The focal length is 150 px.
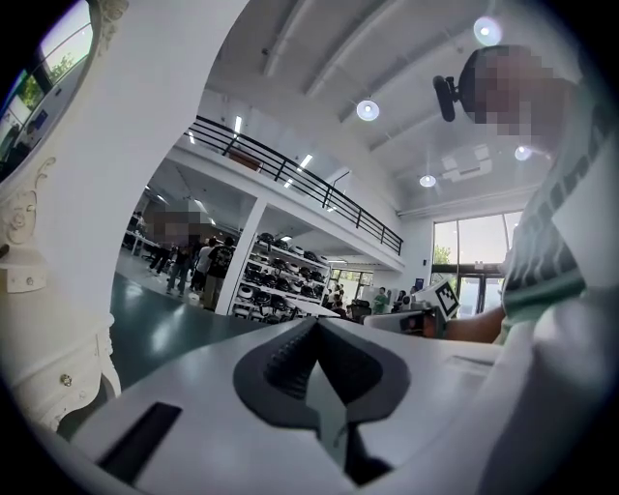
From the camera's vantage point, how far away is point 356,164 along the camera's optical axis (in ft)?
15.686

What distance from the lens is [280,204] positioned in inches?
119.29

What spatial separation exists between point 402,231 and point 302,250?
457.5 centimetres

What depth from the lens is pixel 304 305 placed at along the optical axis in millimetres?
2194

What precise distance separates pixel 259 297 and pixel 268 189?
2268 millimetres

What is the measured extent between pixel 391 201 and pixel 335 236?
355.4cm

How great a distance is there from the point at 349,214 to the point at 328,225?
1.218 metres

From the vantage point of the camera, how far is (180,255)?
2757mm

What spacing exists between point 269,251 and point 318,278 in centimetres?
140.7

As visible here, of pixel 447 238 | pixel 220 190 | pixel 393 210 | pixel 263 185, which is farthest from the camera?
pixel 393 210

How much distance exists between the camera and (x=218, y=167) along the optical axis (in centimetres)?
243.0

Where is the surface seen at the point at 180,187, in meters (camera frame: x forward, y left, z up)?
(3.513, 4.151, 1.882)

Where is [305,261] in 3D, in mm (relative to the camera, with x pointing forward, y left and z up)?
(3392, 159, -351)

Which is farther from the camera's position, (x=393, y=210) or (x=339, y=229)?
(x=393, y=210)

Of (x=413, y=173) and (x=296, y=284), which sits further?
(x=413, y=173)

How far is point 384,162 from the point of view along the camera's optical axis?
481.7 cm

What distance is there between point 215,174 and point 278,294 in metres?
2.792

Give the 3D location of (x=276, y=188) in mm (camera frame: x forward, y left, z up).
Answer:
(2936, 759, 1243)

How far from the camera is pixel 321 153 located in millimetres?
5201

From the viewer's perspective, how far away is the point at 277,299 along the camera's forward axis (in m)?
3.038

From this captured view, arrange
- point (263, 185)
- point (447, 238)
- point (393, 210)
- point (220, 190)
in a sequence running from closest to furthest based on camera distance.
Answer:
point (263, 185) → point (220, 190) → point (447, 238) → point (393, 210)

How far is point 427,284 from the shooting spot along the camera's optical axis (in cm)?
401.7

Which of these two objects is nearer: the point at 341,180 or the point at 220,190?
the point at 220,190
